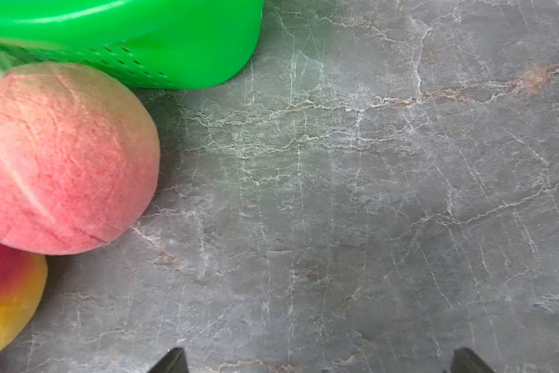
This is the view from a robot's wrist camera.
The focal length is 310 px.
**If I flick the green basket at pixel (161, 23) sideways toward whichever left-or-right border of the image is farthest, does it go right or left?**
Right.

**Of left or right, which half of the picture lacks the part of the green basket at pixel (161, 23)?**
Right.

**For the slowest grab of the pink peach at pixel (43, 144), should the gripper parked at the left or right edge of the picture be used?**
Right.

